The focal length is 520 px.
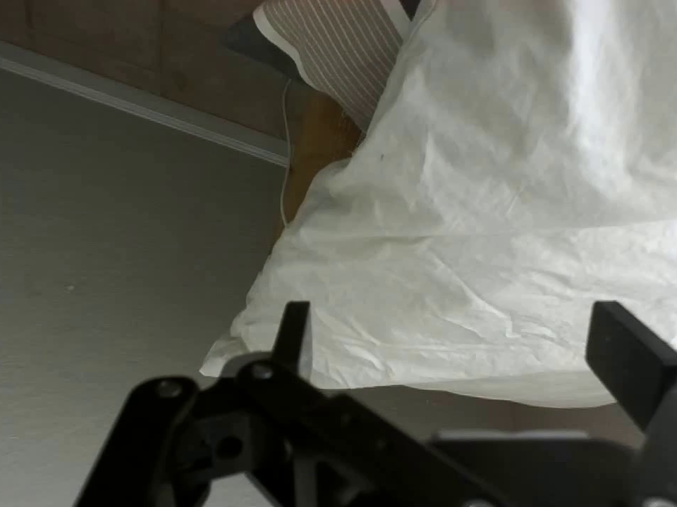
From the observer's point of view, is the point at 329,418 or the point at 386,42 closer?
the point at 329,418

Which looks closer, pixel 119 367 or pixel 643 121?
pixel 643 121

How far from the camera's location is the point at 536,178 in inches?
9.10

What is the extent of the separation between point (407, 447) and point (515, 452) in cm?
2.1

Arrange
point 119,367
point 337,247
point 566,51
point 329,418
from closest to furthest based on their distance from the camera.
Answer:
1. point 329,418
2. point 566,51
3. point 337,247
4. point 119,367

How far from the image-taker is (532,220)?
251 mm

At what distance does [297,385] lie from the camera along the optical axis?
0.107 metres

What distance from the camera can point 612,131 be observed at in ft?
0.699

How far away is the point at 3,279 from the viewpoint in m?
0.849

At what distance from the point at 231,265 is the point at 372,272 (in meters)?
0.762

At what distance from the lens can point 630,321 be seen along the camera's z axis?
0.449 feet

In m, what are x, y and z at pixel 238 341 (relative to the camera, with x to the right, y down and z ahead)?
(-0.086, 0.076, 0.446)

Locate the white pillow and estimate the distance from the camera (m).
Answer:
(507, 211), 0.248 m

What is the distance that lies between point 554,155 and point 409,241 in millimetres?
88

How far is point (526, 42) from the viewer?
0.205 metres

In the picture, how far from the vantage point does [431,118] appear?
23.3cm

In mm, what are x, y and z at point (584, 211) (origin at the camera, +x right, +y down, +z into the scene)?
(117, -20, 243)
